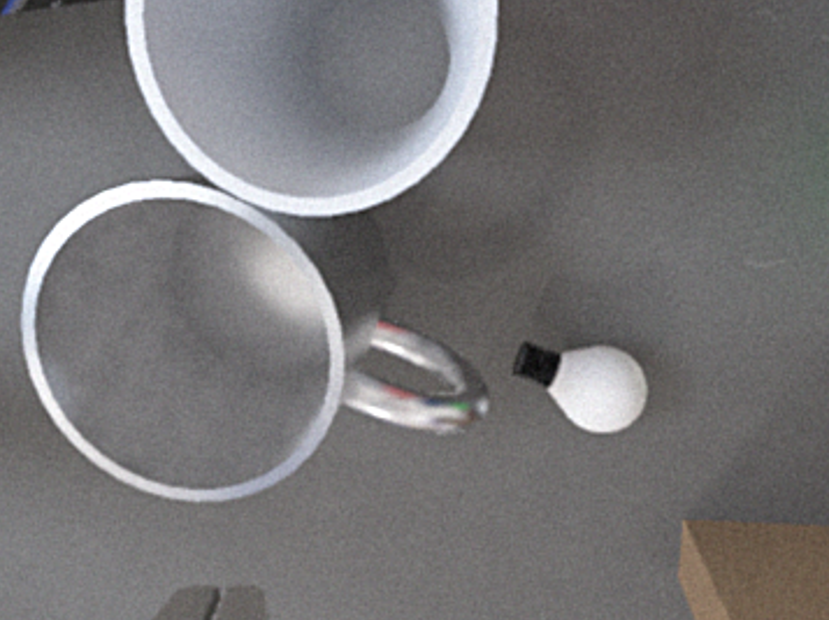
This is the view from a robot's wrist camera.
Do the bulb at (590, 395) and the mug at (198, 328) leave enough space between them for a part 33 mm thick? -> no
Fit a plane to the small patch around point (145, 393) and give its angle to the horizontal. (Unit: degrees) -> roughly 90°
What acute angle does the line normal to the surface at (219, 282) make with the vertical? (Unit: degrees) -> roughly 0°
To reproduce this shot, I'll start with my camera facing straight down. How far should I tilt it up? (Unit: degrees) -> roughly 17°
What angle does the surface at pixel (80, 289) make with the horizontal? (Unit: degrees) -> roughly 90°
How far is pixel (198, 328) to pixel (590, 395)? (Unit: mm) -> roughly 130 mm
